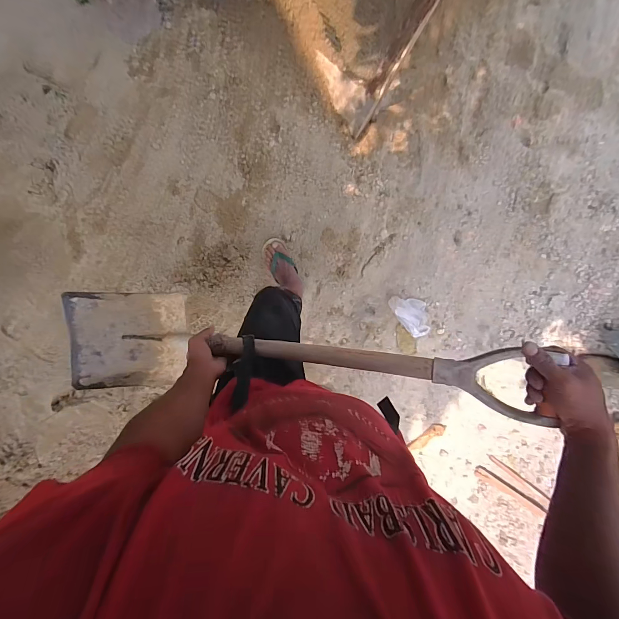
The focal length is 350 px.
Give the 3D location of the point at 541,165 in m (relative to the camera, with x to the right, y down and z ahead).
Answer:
(0.919, -0.583, 1.441)

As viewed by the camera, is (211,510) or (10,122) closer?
(211,510)

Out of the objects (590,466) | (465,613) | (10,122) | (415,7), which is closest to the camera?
(465,613)

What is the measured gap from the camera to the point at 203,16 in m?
1.323

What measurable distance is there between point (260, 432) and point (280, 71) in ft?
4.539

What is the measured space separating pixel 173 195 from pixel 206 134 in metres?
0.281

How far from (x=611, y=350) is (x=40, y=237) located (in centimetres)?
208.1

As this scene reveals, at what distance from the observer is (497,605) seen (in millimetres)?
216

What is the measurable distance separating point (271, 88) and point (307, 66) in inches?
6.46

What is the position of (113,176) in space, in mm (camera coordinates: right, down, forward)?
(-745, -505, 1238)

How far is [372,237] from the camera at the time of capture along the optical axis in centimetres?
143.2

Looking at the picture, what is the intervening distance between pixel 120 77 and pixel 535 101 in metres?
1.653

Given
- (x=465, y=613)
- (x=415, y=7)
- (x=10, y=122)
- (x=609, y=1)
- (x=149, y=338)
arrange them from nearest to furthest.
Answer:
(x=465, y=613), (x=149, y=338), (x=415, y=7), (x=10, y=122), (x=609, y=1)

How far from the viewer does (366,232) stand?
4.692ft

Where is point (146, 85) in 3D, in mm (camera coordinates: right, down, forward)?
(-667, -908, 1322)

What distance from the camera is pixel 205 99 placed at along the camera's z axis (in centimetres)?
130.5

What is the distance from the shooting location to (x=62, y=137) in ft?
4.076

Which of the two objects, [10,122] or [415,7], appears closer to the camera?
[415,7]

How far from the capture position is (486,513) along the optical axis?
1447 millimetres

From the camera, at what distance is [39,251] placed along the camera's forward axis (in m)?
1.158

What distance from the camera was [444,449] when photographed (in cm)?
144.9

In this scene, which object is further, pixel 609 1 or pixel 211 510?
pixel 609 1

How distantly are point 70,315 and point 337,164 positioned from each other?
108.4 cm
